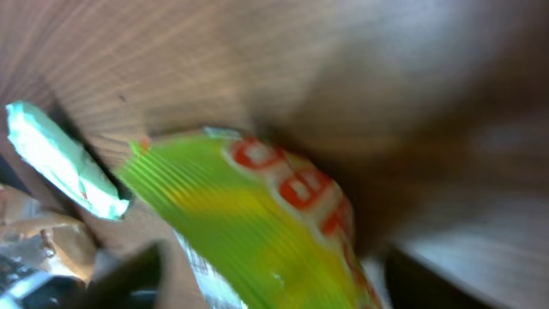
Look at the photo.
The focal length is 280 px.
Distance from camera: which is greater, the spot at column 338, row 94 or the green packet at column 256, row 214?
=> the spot at column 338, row 94
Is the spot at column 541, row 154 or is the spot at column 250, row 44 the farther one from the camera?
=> the spot at column 250, row 44
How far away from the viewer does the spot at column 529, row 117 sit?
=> 75 millimetres
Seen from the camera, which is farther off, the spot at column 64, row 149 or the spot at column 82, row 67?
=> the spot at column 64, row 149
